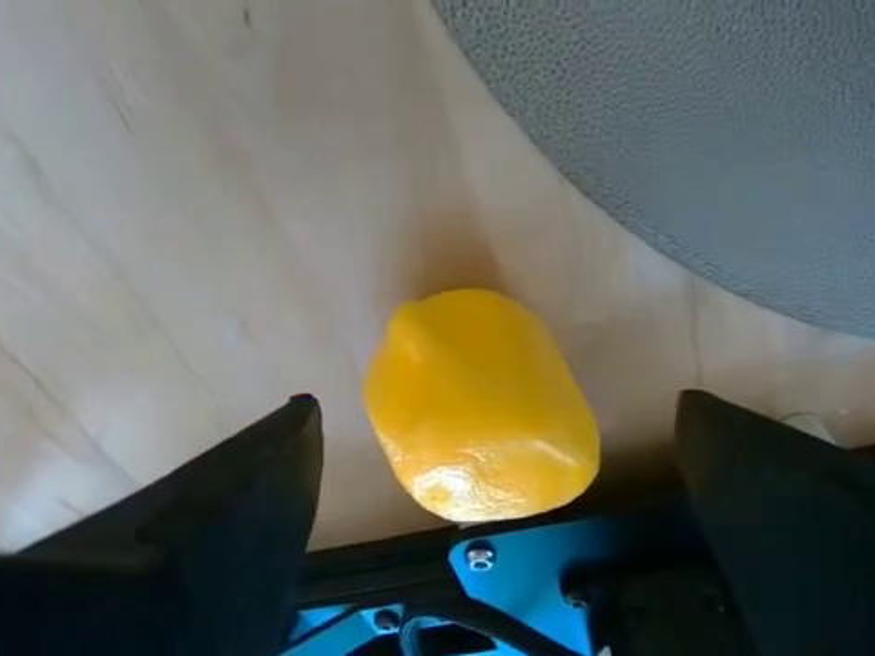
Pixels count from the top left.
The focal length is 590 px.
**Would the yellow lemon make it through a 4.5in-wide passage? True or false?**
true

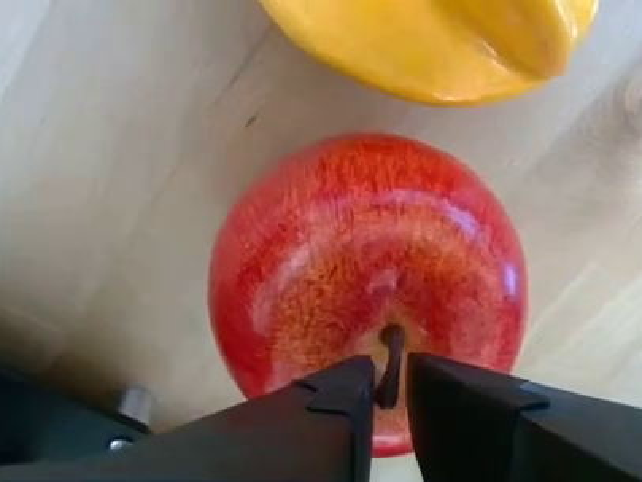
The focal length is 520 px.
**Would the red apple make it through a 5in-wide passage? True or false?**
true

